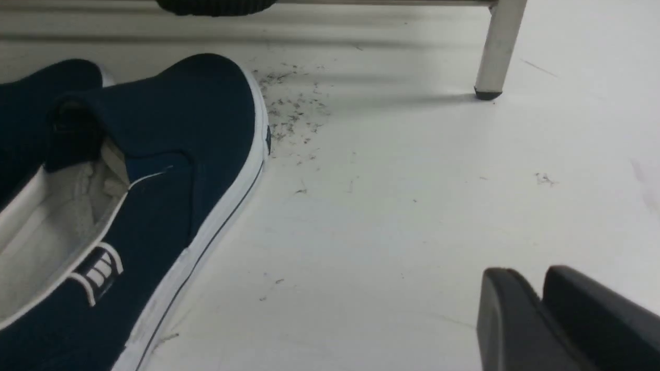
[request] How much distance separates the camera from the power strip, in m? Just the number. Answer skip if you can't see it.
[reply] skip
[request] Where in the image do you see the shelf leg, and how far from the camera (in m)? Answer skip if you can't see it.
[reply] (498, 49), 0.367m
